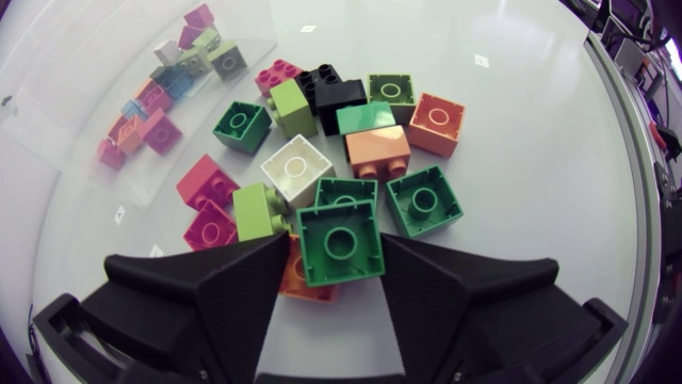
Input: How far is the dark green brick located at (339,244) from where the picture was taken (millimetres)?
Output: 101 mm
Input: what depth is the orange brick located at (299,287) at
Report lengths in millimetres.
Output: 110 mm
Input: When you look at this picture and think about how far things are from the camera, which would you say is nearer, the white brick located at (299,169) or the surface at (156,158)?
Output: The white brick located at (299,169)
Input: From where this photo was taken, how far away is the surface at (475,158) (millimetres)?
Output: 144 mm
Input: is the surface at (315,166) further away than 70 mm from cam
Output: Yes
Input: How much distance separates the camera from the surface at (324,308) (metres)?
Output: 0.119 m
